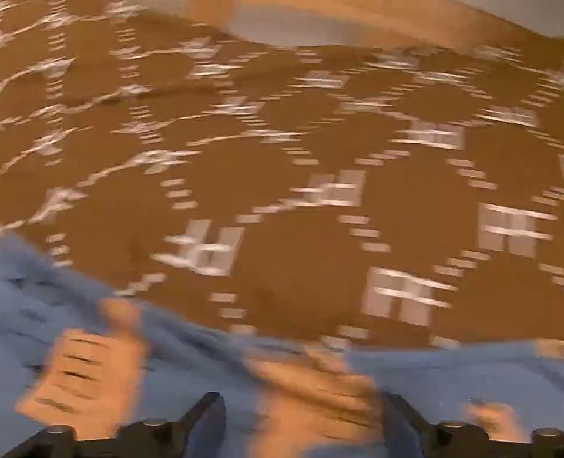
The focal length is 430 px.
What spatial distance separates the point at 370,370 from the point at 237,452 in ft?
0.203

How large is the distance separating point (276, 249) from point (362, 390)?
7.9 centimetres

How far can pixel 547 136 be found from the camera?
239 mm

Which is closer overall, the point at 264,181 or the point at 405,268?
the point at 405,268

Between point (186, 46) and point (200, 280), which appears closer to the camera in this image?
point (200, 280)

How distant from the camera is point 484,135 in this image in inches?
9.67

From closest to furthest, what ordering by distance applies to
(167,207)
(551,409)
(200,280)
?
(551,409) < (200,280) < (167,207)

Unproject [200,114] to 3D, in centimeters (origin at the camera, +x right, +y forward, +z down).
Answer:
(-6.4, 33.3, -9.1)

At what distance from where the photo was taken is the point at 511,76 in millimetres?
302

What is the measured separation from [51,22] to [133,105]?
0.183m

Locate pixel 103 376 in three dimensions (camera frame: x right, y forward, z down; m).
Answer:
(-0.075, 0.164, 0.058)

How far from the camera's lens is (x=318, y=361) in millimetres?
171

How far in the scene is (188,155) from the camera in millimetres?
259

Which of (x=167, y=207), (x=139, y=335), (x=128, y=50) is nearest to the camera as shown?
(x=139, y=335)

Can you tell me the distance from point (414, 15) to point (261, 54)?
0.159 m

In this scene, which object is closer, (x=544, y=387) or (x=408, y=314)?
(x=544, y=387)

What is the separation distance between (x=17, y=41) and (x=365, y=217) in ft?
1.335

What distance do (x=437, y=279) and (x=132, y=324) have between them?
139mm

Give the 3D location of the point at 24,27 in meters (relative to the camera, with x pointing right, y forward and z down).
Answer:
(-0.276, 0.381, -0.229)

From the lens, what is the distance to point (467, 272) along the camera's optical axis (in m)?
0.192

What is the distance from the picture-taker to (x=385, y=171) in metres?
0.231

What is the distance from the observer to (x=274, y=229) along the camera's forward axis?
21.5 cm

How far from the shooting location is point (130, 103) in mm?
347
